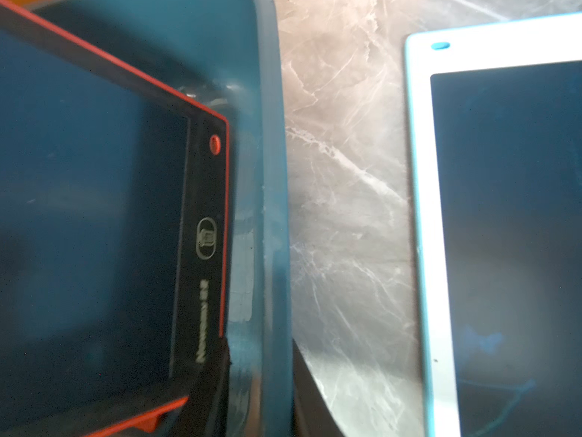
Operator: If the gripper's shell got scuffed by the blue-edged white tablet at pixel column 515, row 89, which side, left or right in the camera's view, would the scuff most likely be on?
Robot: right
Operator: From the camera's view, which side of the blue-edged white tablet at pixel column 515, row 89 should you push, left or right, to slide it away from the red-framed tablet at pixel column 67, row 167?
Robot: left
